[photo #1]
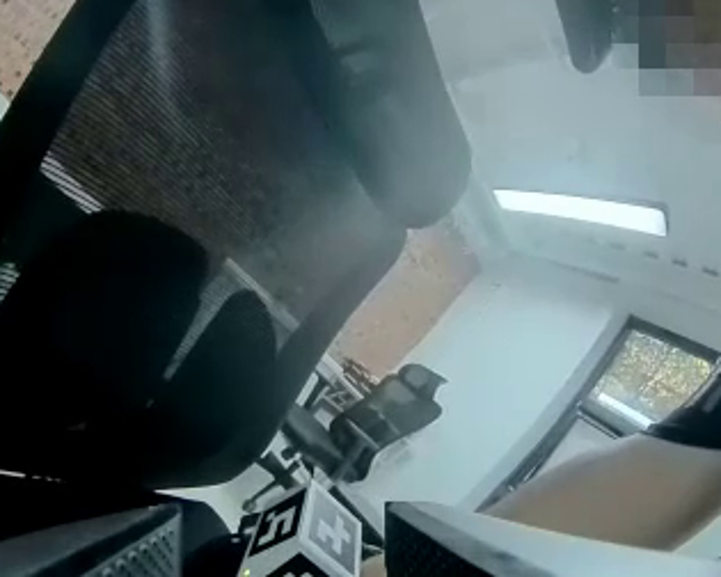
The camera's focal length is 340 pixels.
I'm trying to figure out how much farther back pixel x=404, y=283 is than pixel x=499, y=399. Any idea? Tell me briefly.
I'd say 2.2 feet.
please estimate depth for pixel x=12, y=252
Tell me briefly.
Pixel x=12, y=252 sits about 0.5 feet away.
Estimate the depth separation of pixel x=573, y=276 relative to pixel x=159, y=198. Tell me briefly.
9.1 feet more distance.
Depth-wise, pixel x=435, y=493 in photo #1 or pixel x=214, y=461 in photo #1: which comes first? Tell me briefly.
Going with pixel x=214, y=461 in photo #1.
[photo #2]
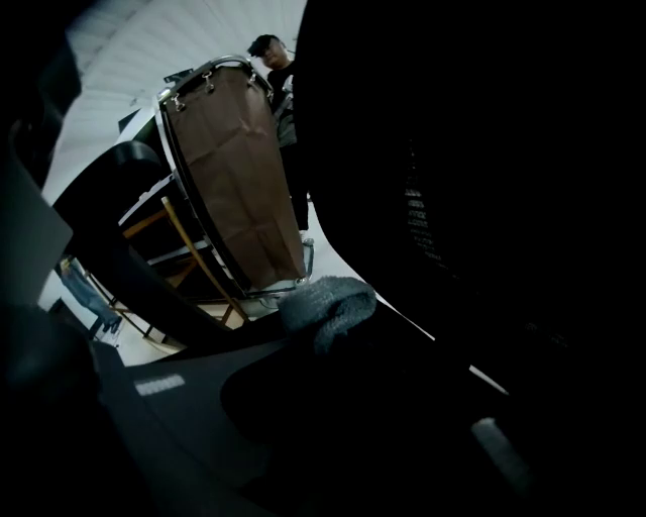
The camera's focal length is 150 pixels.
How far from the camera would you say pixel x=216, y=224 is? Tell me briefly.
1.6 feet.
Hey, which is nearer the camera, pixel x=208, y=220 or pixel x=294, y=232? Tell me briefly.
Pixel x=208, y=220 is closer to the camera.
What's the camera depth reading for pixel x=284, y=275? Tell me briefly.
Approximately 2.3 feet.
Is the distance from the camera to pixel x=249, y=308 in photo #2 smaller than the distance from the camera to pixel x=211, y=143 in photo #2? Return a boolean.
False
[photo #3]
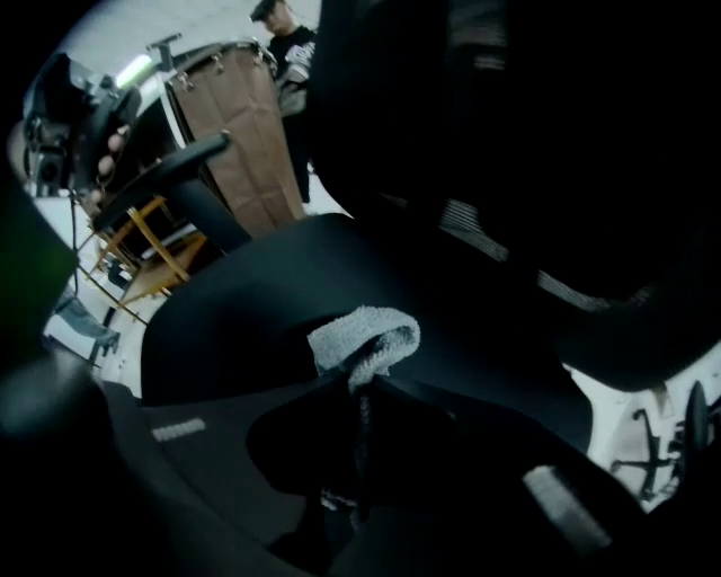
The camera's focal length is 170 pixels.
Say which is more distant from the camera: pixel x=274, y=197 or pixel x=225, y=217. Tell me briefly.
It would be pixel x=274, y=197.
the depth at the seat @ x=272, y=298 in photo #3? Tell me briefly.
Around 0.6 feet.
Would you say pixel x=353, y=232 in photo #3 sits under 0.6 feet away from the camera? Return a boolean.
False
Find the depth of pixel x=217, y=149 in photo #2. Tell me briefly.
Maybe 1.2 feet.
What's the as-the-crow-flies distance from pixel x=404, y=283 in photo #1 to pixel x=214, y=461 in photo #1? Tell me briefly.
Roughly 9.7 feet in a straight line.
